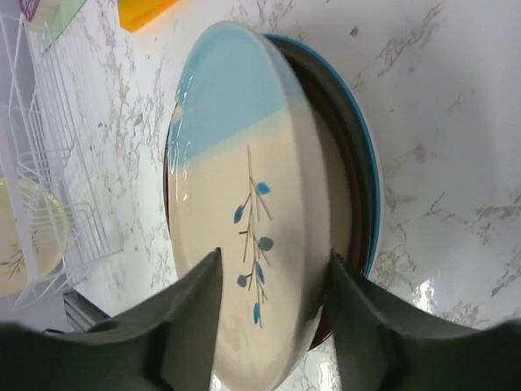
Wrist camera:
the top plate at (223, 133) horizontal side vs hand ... left
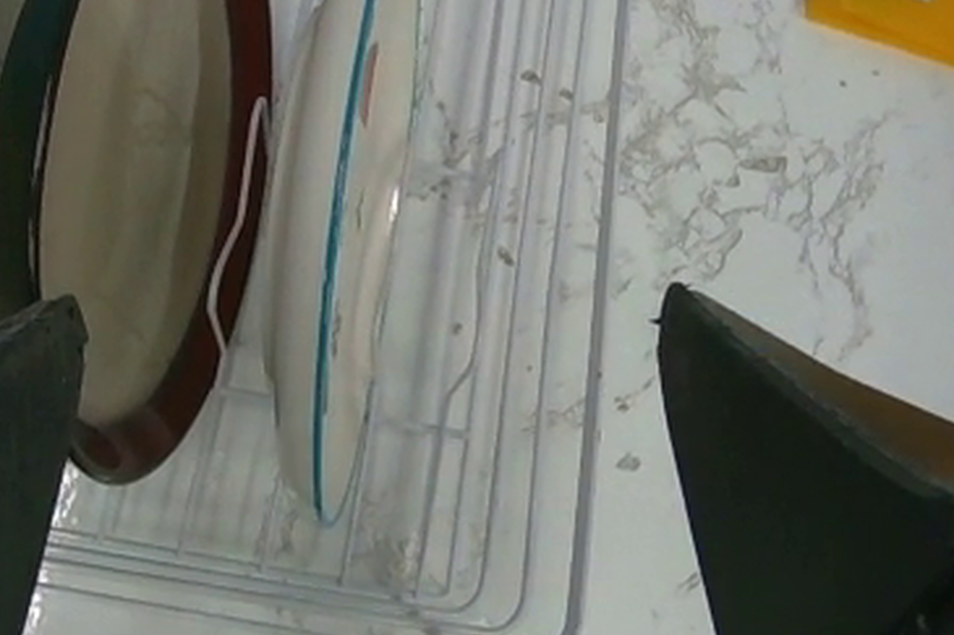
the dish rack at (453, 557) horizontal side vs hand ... right
